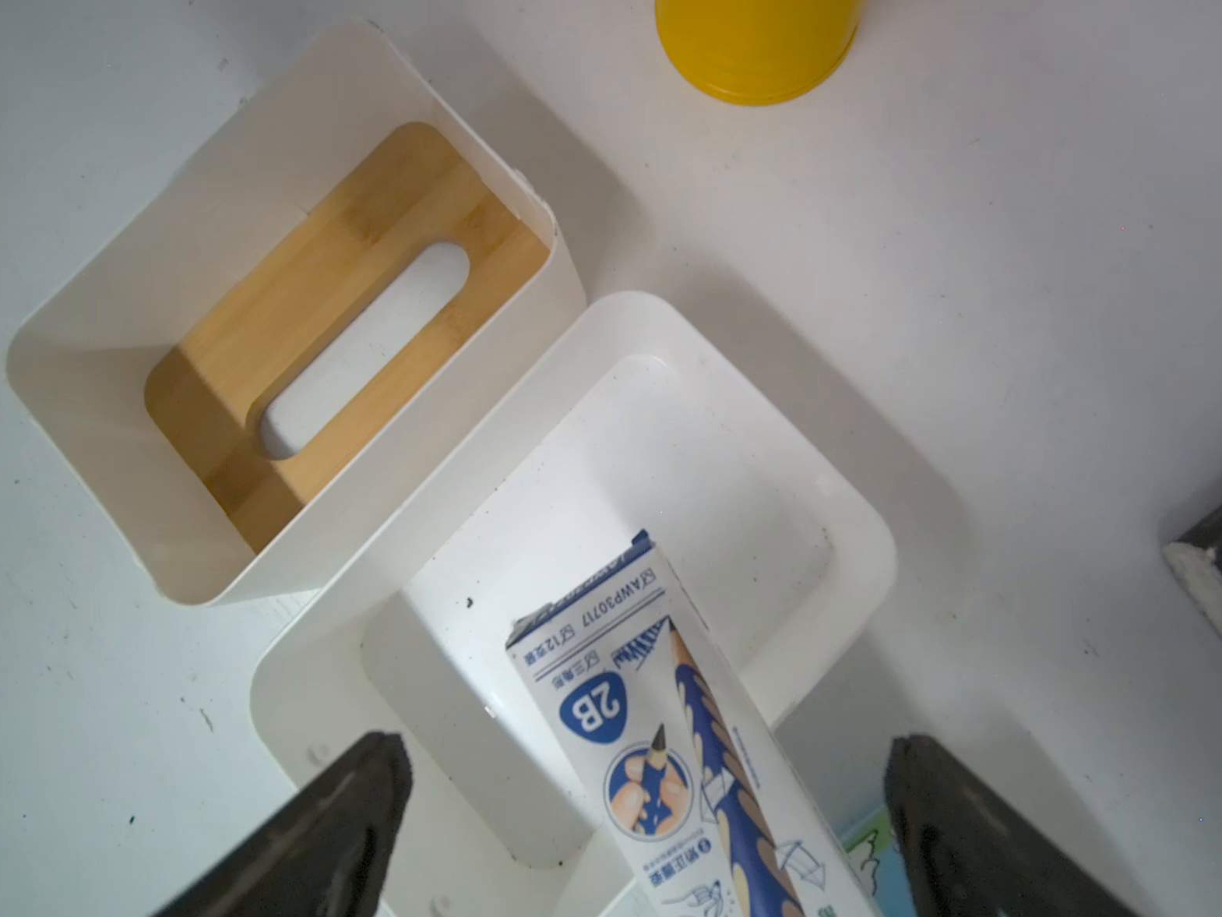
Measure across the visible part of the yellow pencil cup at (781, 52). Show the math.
Actual size ≈ 7.6 cm
Edge pixels: (667, 52), (846, 52)
Apparent size = 846 - 667 = 179 px
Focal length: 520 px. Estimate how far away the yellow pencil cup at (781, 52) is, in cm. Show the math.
Distance from the camera = focal length × actual size / apparent size = 520 × 7.6 / 179 = 22.1 cm
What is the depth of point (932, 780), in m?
0.084
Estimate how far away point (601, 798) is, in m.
0.137
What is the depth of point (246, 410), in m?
0.226
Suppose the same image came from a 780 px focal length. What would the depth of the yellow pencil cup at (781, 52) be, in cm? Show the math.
Distance from the camera = focal length × actual size / apparent size = 780 × 7.6 / 179 = 33.1 cm
